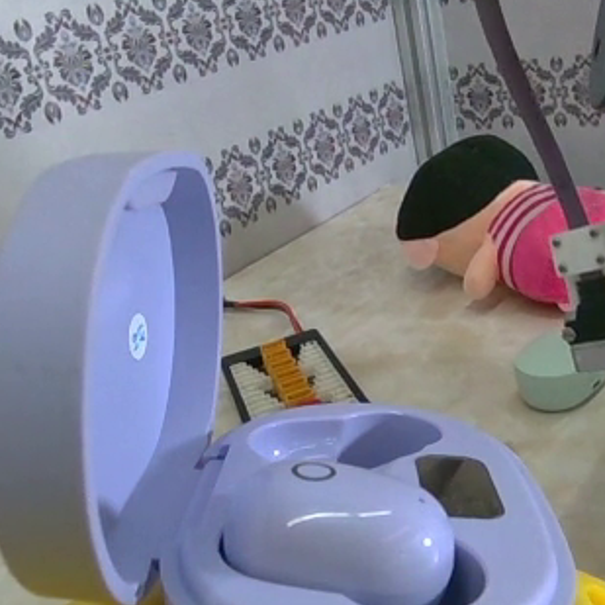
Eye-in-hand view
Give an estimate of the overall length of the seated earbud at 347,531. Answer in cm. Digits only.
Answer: 2.1
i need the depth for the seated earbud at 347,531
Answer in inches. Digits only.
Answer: 2.7
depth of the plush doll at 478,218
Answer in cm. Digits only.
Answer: 52.8
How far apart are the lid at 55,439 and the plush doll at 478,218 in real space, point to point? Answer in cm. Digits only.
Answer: 48.7
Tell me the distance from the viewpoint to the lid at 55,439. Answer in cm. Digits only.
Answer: 6.0
